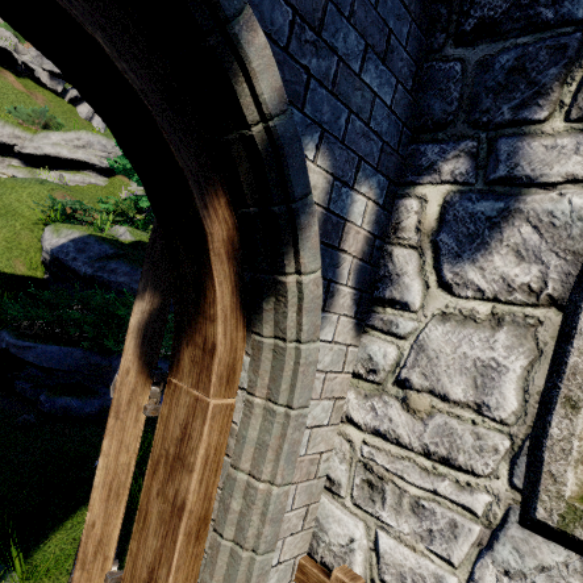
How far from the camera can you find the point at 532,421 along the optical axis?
2.15m

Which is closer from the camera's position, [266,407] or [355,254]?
[266,407]

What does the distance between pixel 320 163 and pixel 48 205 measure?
42.7 feet

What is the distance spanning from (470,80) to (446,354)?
5.43 feet

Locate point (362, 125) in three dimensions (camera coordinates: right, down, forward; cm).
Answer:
(40, -94, 250)

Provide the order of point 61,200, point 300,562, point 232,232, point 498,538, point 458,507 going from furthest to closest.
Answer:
1. point 61,200
2. point 300,562
3. point 458,507
4. point 498,538
5. point 232,232

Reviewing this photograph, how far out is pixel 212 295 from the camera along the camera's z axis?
2012 millimetres

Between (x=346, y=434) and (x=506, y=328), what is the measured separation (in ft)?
3.95

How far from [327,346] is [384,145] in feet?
4.26

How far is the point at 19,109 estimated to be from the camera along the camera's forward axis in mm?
18057

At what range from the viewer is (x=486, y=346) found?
236 centimetres

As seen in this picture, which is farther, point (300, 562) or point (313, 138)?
point (300, 562)

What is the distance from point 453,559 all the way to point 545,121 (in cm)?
244

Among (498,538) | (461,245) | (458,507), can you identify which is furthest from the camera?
(461,245)

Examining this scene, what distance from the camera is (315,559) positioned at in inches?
109

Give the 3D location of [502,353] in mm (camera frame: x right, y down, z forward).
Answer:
(1136, 343, 2303)

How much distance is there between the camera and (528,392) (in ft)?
7.17

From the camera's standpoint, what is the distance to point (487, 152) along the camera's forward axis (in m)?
2.57

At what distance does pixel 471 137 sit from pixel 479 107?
0.57 ft

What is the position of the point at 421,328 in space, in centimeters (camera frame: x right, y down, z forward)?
(80, 24, 261)

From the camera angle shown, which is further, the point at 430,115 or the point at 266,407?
the point at 430,115

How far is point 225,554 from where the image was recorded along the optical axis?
2066 millimetres

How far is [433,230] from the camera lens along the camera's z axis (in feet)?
8.82
